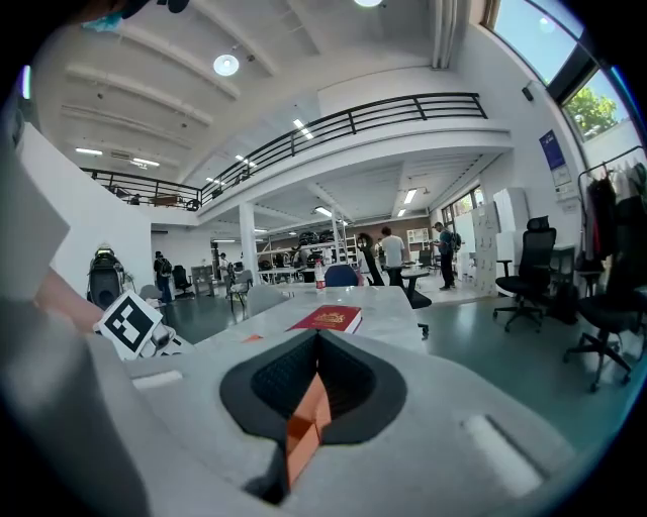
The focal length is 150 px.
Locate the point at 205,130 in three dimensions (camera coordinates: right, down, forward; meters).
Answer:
(-4.459, -4.812, 4.121)

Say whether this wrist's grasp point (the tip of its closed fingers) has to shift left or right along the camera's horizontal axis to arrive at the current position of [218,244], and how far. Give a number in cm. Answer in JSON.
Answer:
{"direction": "left", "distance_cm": 373.4}

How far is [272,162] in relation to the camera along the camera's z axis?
3214mm

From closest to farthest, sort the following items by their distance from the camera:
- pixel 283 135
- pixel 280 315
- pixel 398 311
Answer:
pixel 398 311, pixel 280 315, pixel 283 135

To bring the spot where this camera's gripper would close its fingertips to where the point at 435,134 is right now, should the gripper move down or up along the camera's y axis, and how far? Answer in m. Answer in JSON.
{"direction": "up", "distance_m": 1.894}

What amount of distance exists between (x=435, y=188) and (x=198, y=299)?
8.283m

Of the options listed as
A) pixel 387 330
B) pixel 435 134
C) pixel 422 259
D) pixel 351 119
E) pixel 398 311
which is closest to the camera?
pixel 387 330

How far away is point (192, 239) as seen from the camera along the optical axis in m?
4.566

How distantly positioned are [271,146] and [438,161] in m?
3.826

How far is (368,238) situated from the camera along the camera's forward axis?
1.427 m

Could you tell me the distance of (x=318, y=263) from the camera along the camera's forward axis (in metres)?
0.999

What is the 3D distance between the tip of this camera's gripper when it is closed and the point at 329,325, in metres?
0.380

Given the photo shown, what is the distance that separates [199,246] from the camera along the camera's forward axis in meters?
4.782

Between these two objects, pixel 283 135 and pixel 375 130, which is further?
pixel 283 135

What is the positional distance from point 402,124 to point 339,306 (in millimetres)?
2822

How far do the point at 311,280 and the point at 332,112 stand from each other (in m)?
3.885

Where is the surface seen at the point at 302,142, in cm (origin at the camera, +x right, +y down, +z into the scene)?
(-36.0, -233.1, 278.5)

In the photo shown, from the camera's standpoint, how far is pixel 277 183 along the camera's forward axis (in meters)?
2.846

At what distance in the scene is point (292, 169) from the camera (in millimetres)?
2681

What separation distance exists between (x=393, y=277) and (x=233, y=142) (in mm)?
6643

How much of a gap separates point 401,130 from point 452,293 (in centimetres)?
328.1

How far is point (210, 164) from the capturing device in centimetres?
525.3

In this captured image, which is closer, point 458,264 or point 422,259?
point 458,264

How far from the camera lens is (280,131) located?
4.561 meters

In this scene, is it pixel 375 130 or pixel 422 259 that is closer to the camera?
pixel 375 130

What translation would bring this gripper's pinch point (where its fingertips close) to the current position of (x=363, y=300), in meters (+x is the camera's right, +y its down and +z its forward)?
(0.234, 0.192, 0.655)

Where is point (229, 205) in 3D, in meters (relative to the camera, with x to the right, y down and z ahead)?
(-2.312, -1.241, 3.503)
